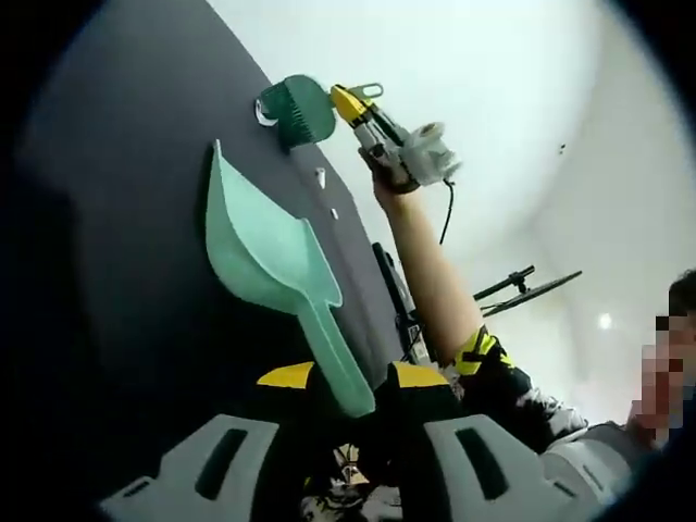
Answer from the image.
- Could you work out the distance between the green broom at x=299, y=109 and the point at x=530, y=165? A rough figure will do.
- 155cm
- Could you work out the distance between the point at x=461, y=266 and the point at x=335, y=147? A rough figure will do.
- 203cm
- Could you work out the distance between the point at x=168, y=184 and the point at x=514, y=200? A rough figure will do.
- 202cm
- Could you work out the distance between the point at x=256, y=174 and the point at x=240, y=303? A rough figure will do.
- 14cm
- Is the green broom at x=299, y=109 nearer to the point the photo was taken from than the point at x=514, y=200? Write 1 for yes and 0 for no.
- 1
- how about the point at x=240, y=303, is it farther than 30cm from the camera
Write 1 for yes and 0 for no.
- 0
